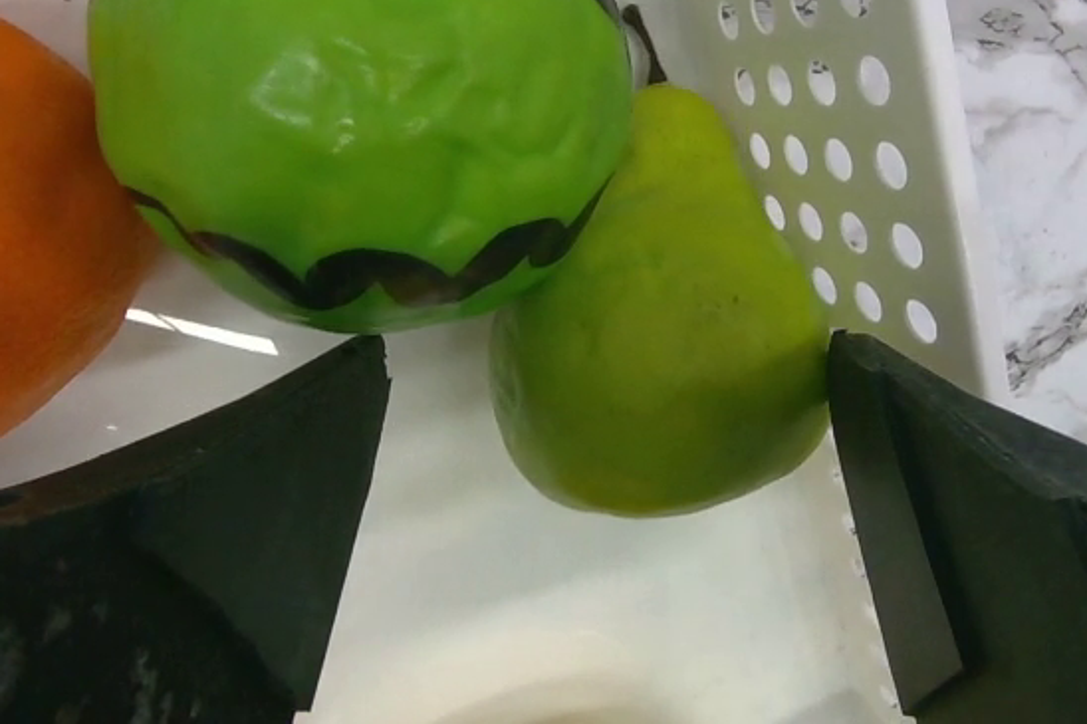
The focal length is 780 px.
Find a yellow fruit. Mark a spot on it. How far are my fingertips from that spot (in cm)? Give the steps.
Where the fingertips would meet: pixel (610, 355), depth ~ 14.9 cm
Yellow fruit: pixel (659, 371), depth ~ 13.2 cm
Ahead = object depth - fingertip depth = 13.2 - 14.9 = -1.7 cm
Right of the fingertips ~ 0.9 cm
Down from the fingertips ~ 0.1 cm
Straight-line distance = sqrt(ahead**2 + right**2 + down**2) = sqrt((-1.7)**2 + 0.9**2 + 0.1**2) = 1.9 cm
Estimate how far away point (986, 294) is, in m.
0.13
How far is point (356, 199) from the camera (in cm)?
10.0
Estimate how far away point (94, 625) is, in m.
0.07
